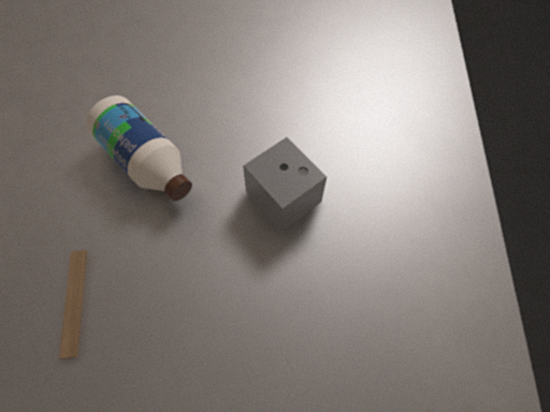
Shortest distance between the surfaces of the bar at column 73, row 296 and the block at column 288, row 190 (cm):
20 centimeters
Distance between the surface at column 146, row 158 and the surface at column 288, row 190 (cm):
16 centimeters
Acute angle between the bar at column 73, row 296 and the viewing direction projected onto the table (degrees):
7°
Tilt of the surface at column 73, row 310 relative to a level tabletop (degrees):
1°
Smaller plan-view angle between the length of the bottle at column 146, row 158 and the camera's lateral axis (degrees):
46°
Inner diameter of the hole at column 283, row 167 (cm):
1 centimeter
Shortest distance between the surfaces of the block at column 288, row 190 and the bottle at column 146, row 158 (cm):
6 centimeters
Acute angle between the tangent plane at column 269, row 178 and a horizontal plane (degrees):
0°
